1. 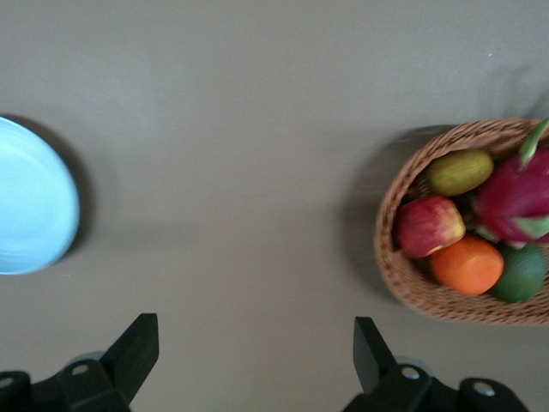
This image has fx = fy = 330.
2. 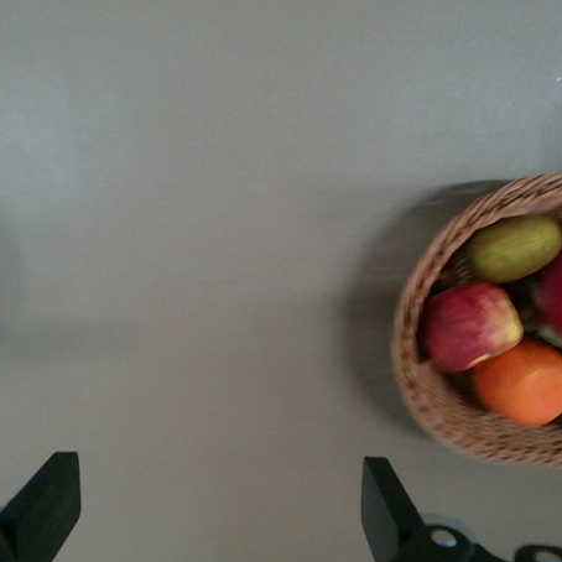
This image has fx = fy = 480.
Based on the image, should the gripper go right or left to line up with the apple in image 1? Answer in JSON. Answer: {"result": "right"}
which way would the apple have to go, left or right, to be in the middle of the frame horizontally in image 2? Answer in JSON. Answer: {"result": "left"}
